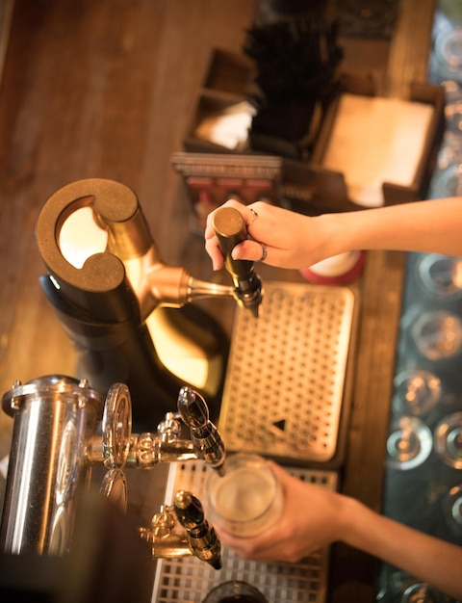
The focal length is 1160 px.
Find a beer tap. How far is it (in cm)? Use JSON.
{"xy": [129, 296], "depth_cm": 119.8}
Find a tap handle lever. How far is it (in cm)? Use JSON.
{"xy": [238, 268], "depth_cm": 118.2}
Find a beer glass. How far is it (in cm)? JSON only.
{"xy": [244, 495], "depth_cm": 132.7}
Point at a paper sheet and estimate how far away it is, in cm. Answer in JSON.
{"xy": [376, 144], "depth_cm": 156.0}
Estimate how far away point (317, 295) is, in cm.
147.9
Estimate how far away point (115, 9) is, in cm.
173.9
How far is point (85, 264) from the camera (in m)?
1.161
